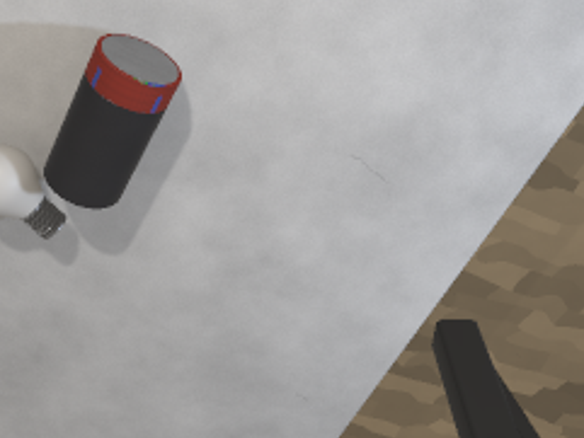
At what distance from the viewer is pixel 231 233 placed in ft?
0.97

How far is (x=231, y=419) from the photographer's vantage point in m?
0.38

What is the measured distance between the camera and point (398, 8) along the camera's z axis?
9.14 inches

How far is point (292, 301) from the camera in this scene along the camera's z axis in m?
0.32

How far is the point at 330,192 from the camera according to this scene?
283 millimetres

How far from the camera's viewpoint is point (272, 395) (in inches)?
14.46

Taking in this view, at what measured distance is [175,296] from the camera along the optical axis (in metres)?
0.32
